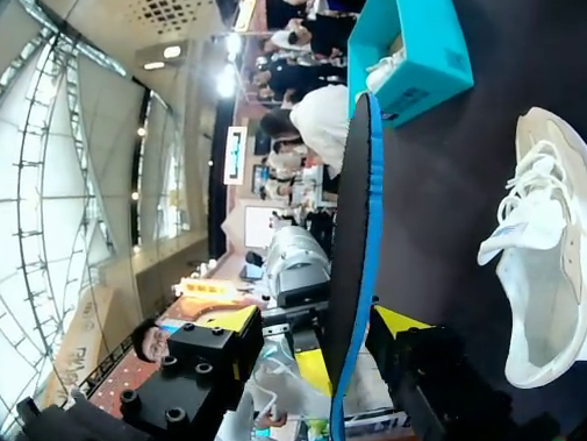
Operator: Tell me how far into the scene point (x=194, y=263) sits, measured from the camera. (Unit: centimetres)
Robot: It's about 653 cm away.
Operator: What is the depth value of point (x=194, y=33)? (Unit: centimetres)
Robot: 423 cm, roughly.
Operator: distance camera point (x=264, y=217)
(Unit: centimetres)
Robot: Its depth is about 583 cm.
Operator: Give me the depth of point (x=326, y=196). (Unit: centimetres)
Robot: Maybe 265 cm.
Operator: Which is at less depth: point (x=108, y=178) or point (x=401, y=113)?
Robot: Point (x=401, y=113) is nearer.
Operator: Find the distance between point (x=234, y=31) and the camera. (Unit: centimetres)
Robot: Around 437 cm.
